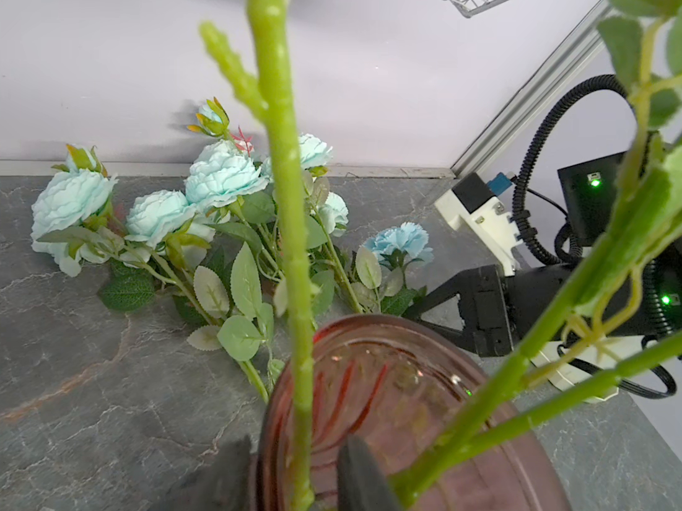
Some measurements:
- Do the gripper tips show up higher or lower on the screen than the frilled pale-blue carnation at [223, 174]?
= lower
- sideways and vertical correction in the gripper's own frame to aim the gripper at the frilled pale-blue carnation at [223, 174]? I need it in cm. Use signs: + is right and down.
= (-5.0, 3.5)
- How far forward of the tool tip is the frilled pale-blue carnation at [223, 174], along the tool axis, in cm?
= 27.5
